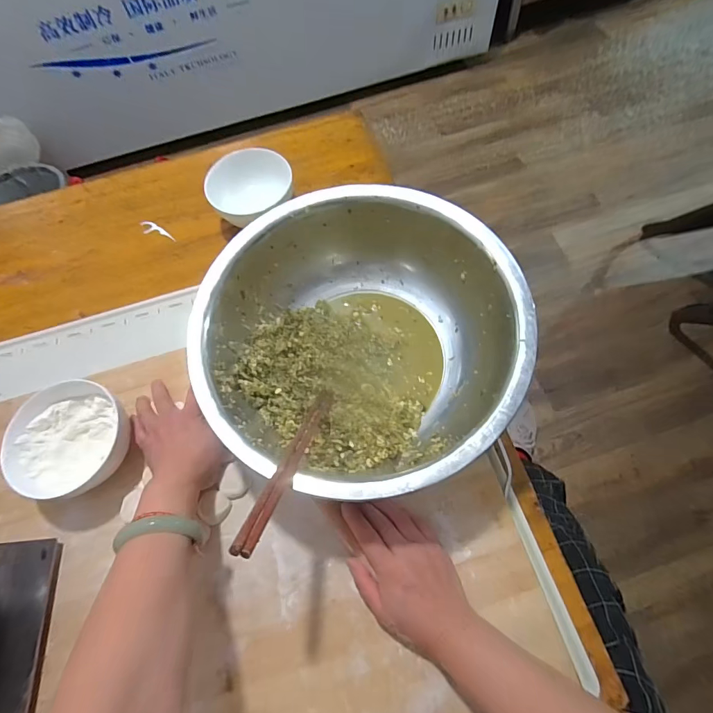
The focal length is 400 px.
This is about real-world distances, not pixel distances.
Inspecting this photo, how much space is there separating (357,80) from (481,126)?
0.483 metres

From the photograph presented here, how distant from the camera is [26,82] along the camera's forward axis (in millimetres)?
1135

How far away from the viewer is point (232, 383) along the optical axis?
0.432 m

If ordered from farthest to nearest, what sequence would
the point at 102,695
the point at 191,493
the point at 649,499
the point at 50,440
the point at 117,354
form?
the point at 649,499
the point at 117,354
the point at 50,440
the point at 191,493
the point at 102,695

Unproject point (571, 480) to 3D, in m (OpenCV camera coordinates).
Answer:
(0.517, 0.297, 0.970)

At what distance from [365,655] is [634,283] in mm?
1185

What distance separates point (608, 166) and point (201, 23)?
1.322 meters

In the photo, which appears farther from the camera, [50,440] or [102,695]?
[50,440]

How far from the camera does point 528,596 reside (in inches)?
16.03

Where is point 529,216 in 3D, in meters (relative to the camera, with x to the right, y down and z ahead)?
(0.549, -0.446, 1.283)

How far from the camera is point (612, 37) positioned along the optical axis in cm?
161.7

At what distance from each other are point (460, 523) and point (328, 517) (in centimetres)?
14.4

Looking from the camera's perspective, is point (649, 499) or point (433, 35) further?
point (433, 35)

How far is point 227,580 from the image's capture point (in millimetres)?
433

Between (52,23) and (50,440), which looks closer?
(50,440)

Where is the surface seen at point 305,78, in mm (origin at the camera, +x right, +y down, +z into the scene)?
(-173, -945, 1374)

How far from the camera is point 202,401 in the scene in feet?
1.248

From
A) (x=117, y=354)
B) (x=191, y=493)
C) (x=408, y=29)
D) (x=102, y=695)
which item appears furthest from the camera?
(x=408, y=29)

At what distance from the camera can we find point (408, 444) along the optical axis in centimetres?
45.6

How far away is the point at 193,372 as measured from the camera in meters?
0.400

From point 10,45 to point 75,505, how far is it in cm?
129.9

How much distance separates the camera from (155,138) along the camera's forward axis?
1345 millimetres

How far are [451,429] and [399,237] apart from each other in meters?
0.242
